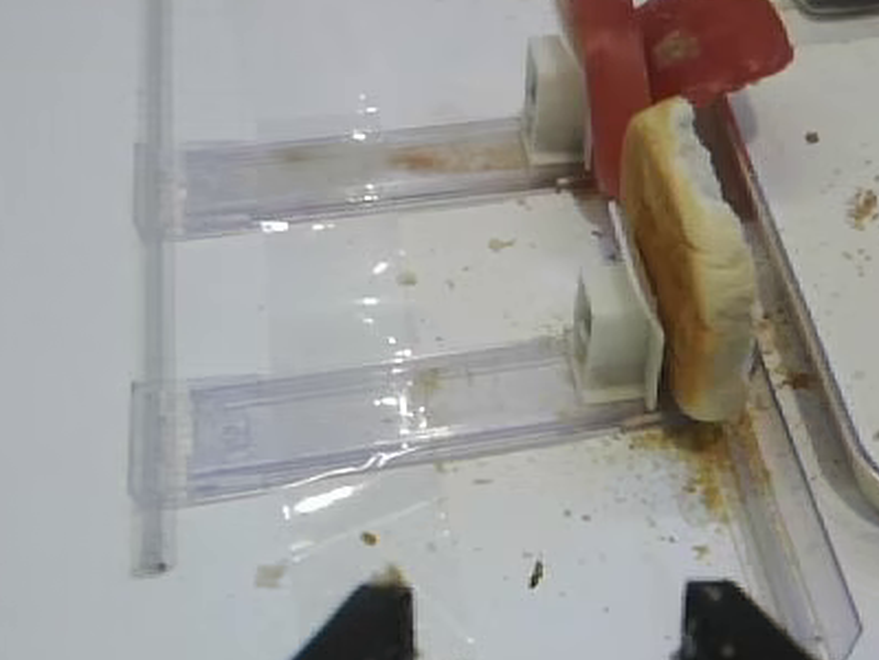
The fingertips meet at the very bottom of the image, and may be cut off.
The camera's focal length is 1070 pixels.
Prompt: The tomato slice at pixel x=717, y=40 — how much sideways and how much up or down to line up? Report lengths in inches.
Response: 2.3 inches to the right; 2.1 inches up

Prompt: In gripper-forward terms, how far away is the tomato slice at pixel x=717, y=40 from the tips? Report lengths in inches.
Response: 10.3 inches

